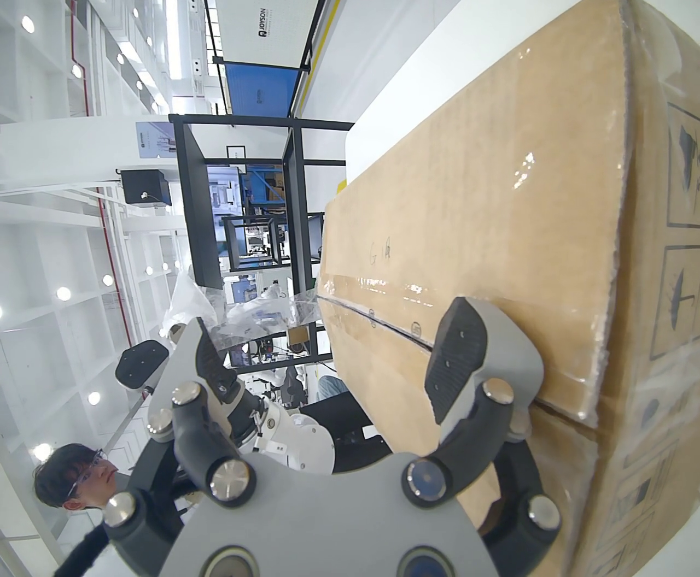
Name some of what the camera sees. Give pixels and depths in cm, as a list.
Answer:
- box [464, 190]: 11.3 cm

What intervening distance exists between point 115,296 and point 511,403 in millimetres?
5591

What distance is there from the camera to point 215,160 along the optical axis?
3.301 ft

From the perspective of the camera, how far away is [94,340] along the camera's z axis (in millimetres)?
3791

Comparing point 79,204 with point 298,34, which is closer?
point 298,34

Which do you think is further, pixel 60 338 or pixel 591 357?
pixel 60 338

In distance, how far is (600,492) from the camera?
2.87 inches

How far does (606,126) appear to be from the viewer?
0.06 meters

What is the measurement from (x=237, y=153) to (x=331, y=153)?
1.62m

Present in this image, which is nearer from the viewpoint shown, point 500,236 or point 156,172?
point 500,236

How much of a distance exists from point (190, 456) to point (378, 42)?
234.9 centimetres

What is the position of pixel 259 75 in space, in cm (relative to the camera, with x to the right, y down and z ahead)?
(-100.2, -263.6, 300.7)

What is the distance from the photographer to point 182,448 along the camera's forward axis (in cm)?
6.6

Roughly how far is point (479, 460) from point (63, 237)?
204.02 inches

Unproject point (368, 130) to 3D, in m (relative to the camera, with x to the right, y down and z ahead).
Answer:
(0.056, -0.361, 0.570)

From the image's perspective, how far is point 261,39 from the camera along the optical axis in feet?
8.35

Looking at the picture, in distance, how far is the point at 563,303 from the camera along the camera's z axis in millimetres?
78

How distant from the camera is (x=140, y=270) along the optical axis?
4550mm
